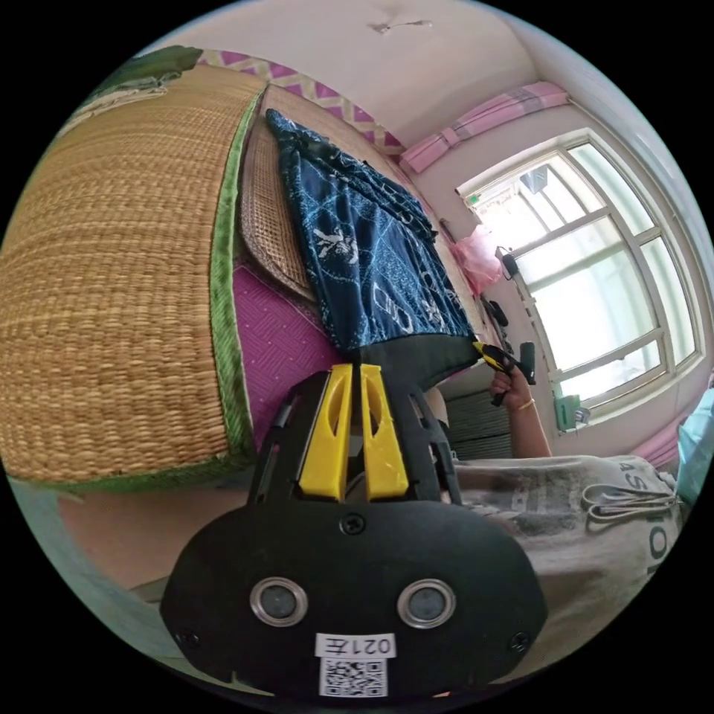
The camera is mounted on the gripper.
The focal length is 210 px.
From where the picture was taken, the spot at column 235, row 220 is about 16.6 cm away.
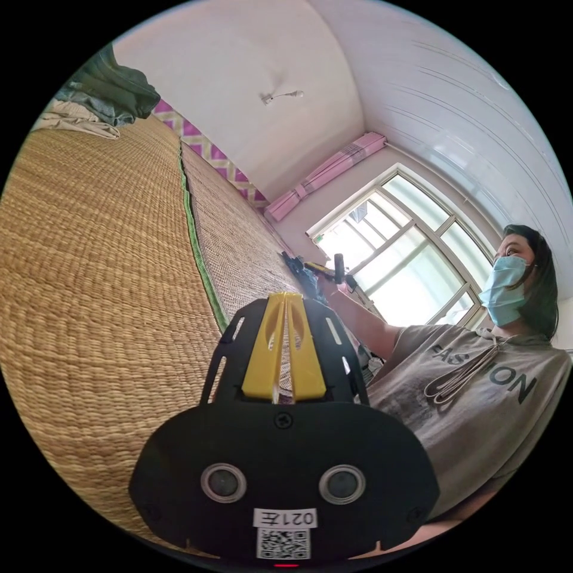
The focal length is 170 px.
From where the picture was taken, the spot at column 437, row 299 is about 174.2 cm away.
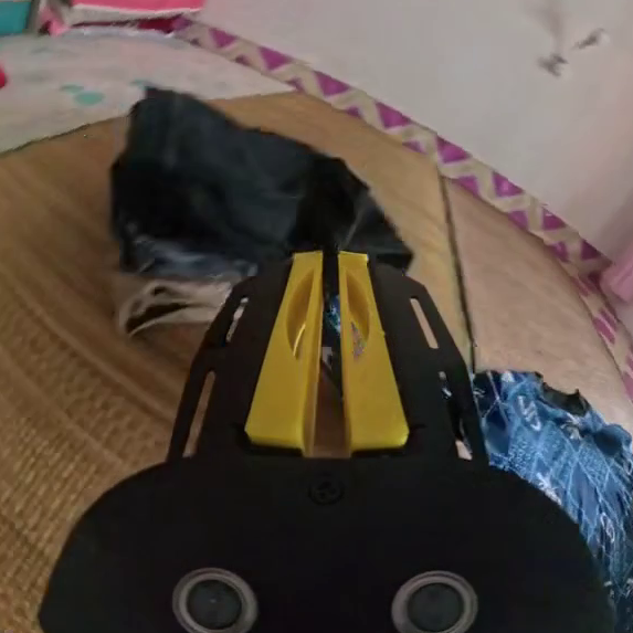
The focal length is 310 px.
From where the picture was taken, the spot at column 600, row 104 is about 125.2 cm away.
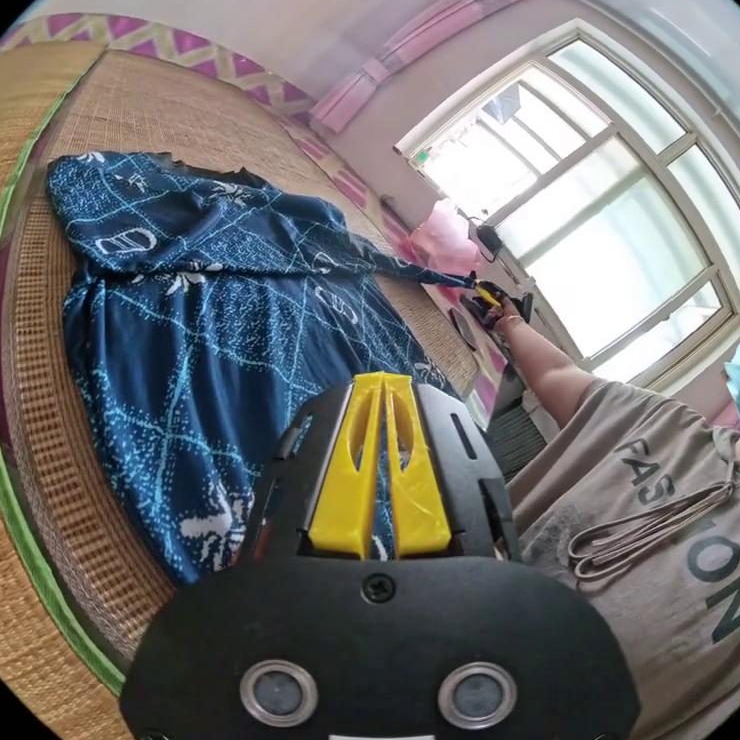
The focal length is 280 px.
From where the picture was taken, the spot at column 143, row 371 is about 21.9 cm away.
